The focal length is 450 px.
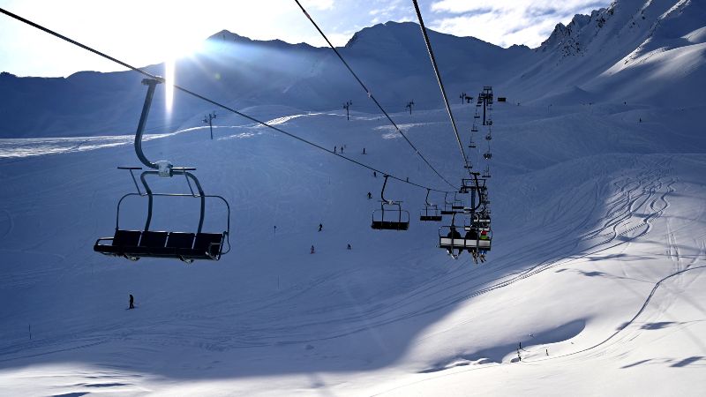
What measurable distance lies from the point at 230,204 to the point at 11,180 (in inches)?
846

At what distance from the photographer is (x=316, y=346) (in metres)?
17.1

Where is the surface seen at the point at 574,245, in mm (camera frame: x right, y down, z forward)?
(11989, 2560, 24641)

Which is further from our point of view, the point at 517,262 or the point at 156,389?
the point at 517,262

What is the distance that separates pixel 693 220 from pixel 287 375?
2330 cm

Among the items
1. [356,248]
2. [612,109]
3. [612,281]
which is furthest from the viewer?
[612,109]

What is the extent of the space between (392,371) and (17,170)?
45.3 m

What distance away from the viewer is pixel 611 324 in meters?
13.7

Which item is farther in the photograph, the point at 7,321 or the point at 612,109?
the point at 612,109

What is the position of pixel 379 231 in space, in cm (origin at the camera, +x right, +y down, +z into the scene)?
(195, 240, 3294)

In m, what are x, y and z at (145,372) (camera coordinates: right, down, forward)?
(-6.84, 5.74, 14.96)

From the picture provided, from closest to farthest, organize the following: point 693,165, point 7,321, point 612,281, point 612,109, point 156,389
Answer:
point 156,389 → point 612,281 → point 7,321 → point 693,165 → point 612,109

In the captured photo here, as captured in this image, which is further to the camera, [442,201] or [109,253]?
[442,201]

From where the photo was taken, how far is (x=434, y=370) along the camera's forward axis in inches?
547

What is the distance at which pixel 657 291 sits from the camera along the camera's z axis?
15375mm

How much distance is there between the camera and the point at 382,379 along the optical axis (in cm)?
1345

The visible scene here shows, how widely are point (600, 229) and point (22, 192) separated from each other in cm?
4442

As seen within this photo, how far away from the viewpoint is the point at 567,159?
4766 cm

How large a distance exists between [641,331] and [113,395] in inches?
583

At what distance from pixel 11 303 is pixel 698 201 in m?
38.8

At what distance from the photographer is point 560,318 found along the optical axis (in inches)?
588

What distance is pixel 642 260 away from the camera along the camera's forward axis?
1898 cm

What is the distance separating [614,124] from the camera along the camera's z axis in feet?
183
